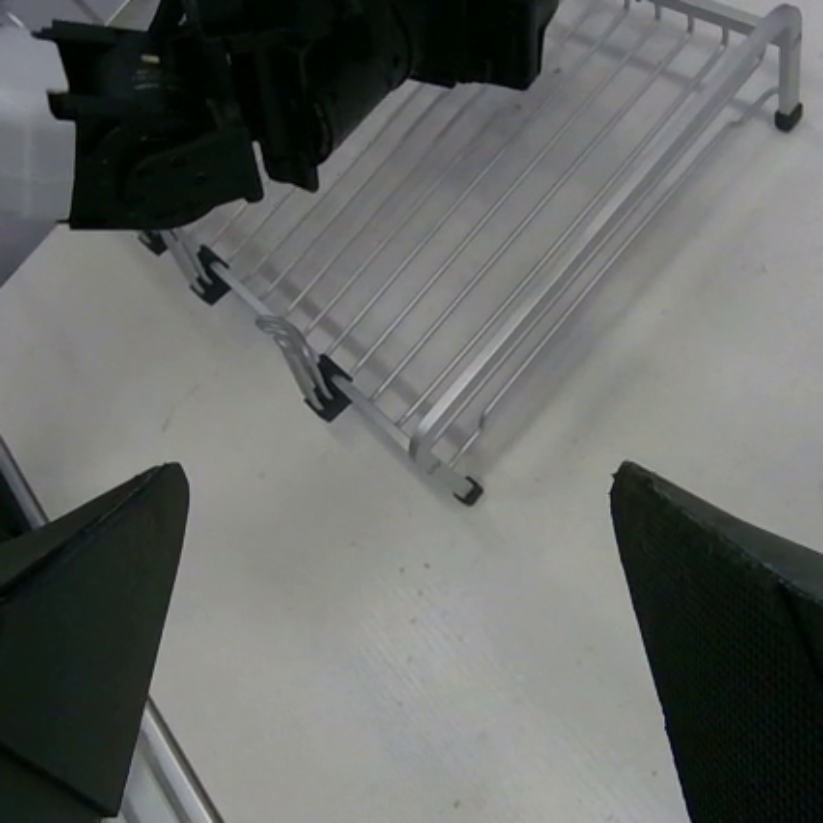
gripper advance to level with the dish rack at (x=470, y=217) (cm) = 33.2
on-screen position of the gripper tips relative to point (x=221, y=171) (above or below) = below
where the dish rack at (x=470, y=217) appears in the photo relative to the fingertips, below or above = above
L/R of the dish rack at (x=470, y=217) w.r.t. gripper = right
